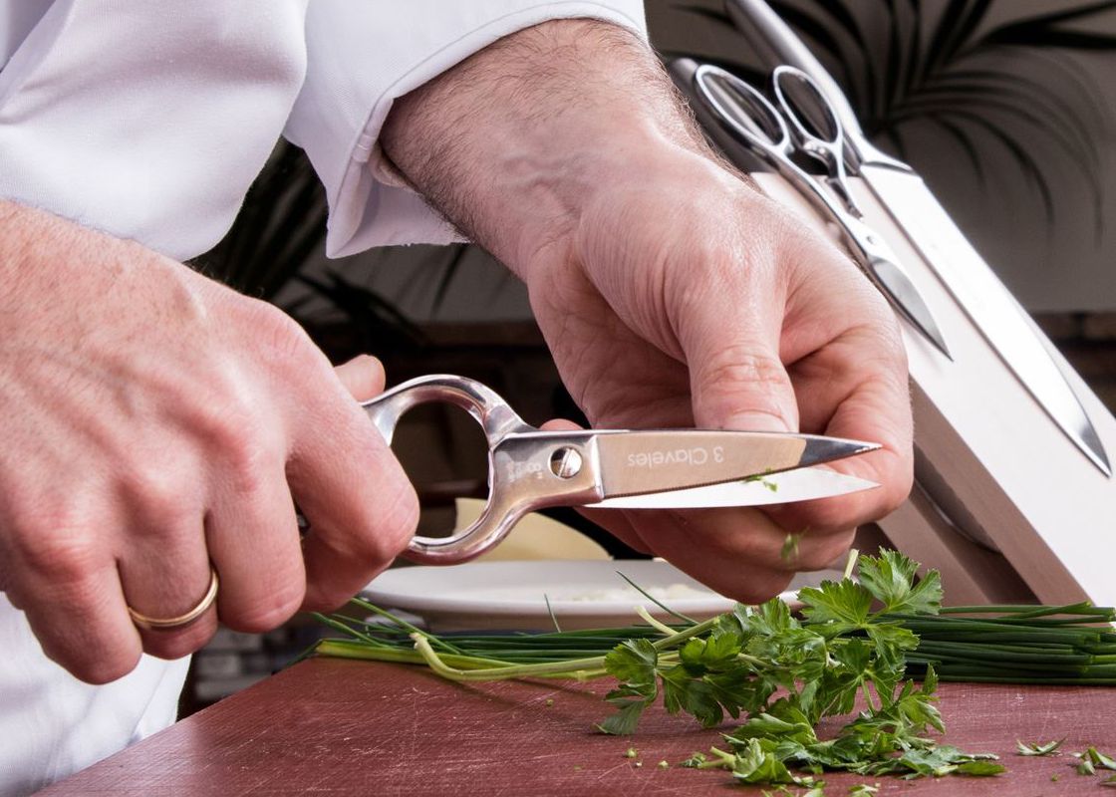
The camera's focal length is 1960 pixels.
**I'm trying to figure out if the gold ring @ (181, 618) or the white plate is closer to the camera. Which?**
gold ring

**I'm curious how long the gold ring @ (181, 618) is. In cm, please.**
2.1

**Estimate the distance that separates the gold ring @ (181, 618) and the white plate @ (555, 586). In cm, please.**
35.9

